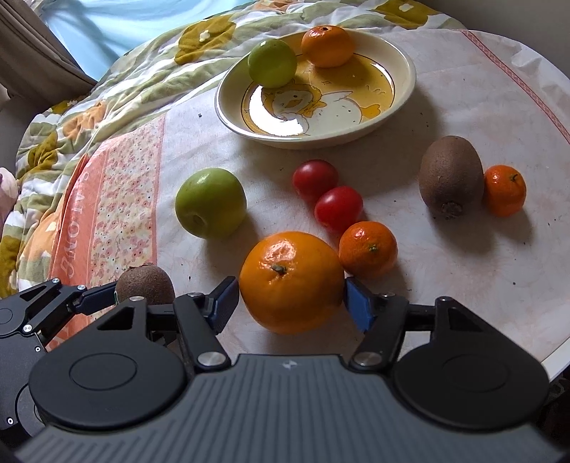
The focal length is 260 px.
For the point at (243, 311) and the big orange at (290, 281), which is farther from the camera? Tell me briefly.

the point at (243, 311)

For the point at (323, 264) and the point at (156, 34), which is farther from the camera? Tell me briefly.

the point at (156, 34)

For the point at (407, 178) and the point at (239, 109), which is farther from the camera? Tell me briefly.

the point at (239, 109)

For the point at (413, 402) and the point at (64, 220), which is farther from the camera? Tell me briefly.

the point at (64, 220)

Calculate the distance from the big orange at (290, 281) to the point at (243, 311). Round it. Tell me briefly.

0.08 metres

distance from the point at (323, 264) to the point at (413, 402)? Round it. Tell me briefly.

Straight line: 0.09 metres.

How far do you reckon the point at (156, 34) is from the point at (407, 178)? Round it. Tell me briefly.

I'd say 1.55 metres.

